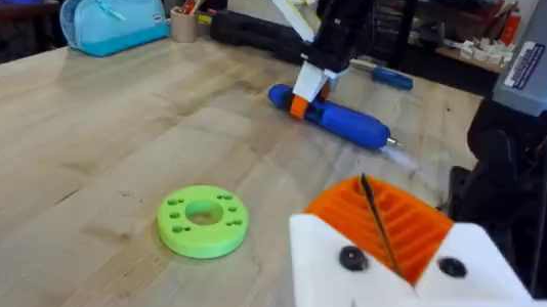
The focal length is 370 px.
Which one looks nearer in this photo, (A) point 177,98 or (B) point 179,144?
(B) point 179,144

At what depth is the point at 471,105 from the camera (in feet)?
2.557

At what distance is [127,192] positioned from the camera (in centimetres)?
39.6

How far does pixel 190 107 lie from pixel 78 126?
15.5 centimetres

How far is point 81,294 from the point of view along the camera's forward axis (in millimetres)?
294

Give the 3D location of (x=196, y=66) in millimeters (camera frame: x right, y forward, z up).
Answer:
(-144, 702, 163)

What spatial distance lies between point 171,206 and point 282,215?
119 millimetres

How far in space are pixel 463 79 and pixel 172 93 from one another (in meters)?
1.264

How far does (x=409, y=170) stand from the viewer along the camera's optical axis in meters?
0.528

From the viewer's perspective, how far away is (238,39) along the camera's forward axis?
826 mm

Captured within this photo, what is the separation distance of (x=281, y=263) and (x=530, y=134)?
0.273 metres

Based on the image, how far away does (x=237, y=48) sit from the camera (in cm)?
81.7

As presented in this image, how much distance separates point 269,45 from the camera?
810 mm

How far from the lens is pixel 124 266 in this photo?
1.055 ft

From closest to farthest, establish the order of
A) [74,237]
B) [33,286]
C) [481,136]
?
[33,286]
[74,237]
[481,136]

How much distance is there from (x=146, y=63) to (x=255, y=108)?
0.230 metres

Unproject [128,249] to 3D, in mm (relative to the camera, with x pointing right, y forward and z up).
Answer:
(-132, 337, -87)

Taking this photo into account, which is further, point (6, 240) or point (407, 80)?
point (407, 80)

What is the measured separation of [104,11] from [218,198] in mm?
481

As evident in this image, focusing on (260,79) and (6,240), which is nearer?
(6,240)

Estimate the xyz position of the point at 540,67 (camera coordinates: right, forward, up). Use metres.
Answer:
(0.241, 0.340, 0.078)

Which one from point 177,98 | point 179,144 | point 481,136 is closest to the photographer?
point 481,136

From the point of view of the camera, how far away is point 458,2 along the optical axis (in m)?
1.577
